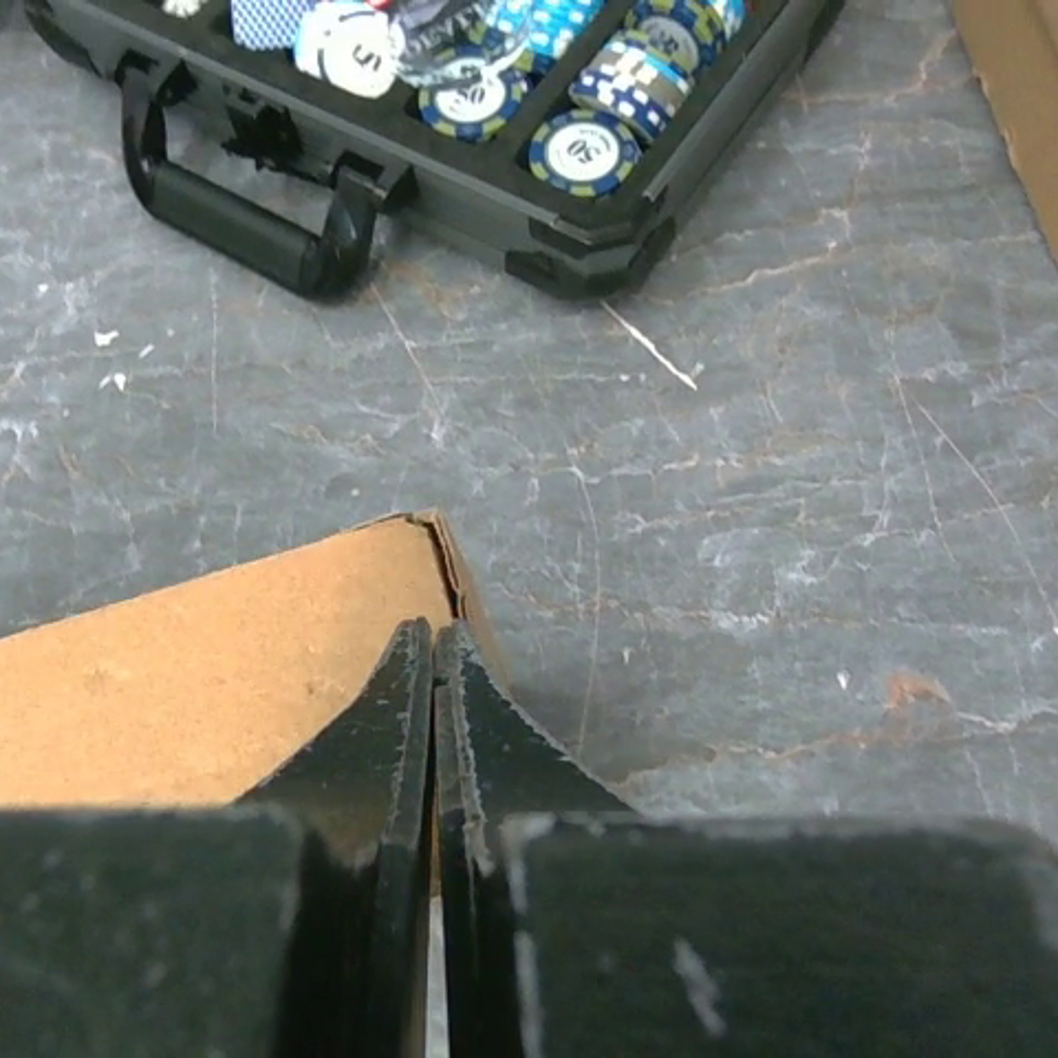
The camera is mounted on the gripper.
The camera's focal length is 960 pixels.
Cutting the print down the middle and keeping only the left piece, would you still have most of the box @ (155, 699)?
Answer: yes
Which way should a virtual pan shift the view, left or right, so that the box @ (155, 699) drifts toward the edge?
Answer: right
